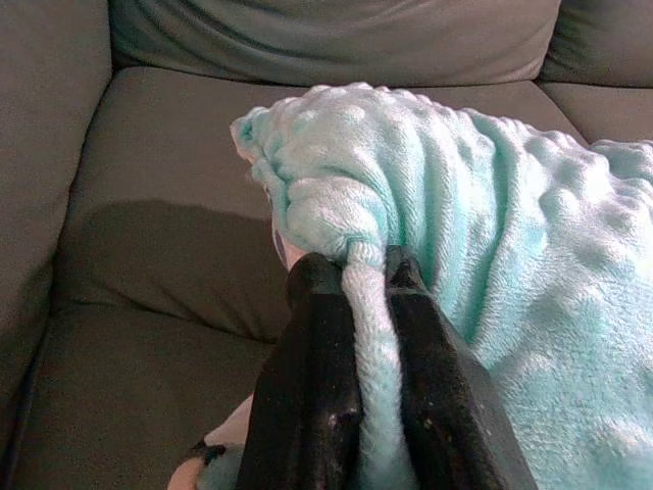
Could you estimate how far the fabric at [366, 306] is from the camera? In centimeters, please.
I'd say 6.9 cm.

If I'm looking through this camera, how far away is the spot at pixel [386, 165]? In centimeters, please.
Approximately 10.9 cm.

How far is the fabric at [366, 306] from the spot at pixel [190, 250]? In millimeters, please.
Somewhere around 247 mm.

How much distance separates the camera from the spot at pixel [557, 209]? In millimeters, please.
The depth is 120 mm.

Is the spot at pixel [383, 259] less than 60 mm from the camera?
No

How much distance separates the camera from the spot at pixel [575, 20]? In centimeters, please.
Close to 51.7 cm.

